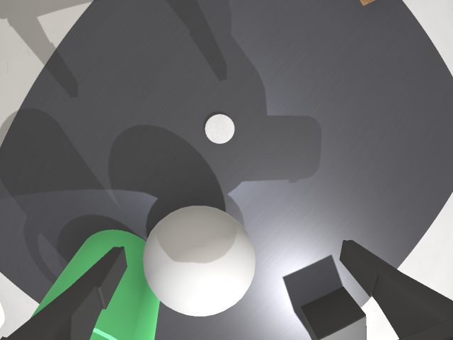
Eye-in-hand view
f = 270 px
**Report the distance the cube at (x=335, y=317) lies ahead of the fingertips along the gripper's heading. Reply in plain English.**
Ignoring sideways offset, the cube at (x=335, y=317) is ahead of the fingertips along the tool axis by 5.6 cm.

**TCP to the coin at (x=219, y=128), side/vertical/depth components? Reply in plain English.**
My fingers reach the coin at (x=219, y=128) once I move 0.5 cm left, 4.7 cm up and 7.6 cm forward.

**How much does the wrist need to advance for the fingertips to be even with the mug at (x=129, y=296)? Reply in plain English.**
In the pointing direction, the distance still to close between the jaws and the mug at (x=129, y=296) is 1.5 cm.

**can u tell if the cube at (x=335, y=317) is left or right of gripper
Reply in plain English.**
To center on the cube at (x=335, y=317), the arm must translate right.

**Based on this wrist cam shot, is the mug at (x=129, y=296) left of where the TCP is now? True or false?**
true

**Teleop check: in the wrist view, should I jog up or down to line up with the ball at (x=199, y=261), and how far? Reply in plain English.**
Viewed through the wrist-mounted camera, the ball at (x=199, y=261) is displaced vertically from the gripper's boresight by 1.1 cm down.

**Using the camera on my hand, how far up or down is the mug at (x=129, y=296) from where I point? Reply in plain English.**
According to the wrist camera, the mug at (x=129, y=296) sits relative to the claw's center line at 3.4 cm down.

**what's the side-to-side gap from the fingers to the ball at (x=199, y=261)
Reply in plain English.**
Relative to the jaws, the side-to-side position of the ball at (x=199, y=261) is 1.6 cm left.

